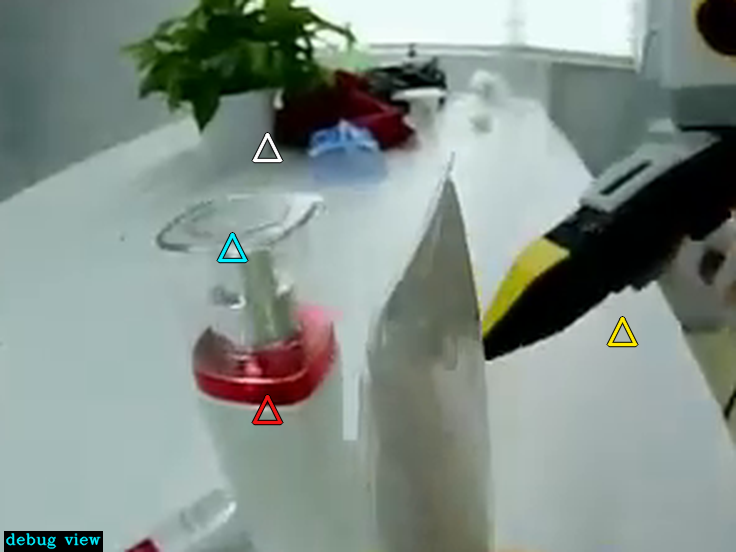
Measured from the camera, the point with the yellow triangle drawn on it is 0.369 m away.
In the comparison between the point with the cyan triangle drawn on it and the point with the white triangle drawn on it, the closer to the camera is the point with the cyan triangle drawn on it.
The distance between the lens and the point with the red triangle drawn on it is 0.137 m.
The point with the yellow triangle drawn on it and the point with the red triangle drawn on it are 0.321 m apart.
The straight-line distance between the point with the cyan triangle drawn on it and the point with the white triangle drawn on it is 0.870 m.
